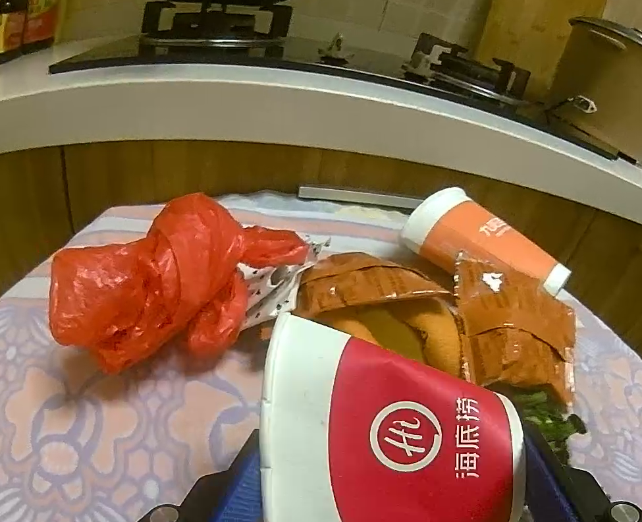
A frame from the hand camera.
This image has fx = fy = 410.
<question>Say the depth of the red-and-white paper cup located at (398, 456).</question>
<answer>About 9.6 cm</answer>
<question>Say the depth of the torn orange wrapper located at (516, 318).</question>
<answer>About 20.3 cm</answer>
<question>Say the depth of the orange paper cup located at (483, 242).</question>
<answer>About 26.5 cm</answer>
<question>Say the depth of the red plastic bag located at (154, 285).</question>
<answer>About 16.1 cm</answer>
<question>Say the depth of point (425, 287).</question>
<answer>About 20.3 cm</answer>
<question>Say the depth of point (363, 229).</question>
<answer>About 32.8 cm</answer>
